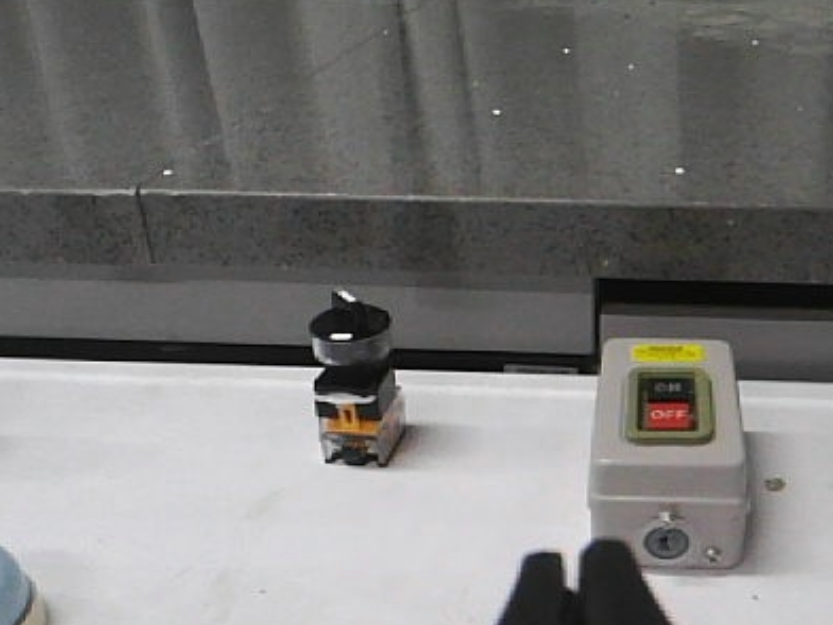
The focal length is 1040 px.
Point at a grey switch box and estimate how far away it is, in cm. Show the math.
Position in the image: (670, 466)
Edge pixels: (591, 453), (744, 453)
Span in pixels = 744 - 591 = 153 px
Actual span: about 5.6 cm
Depth = focal length * actual span / span in pixels = 1040 * 5.6 / 153 = 38.1 cm
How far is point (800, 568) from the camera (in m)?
0.398
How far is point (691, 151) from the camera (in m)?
0.560
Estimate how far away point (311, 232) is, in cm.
50.9
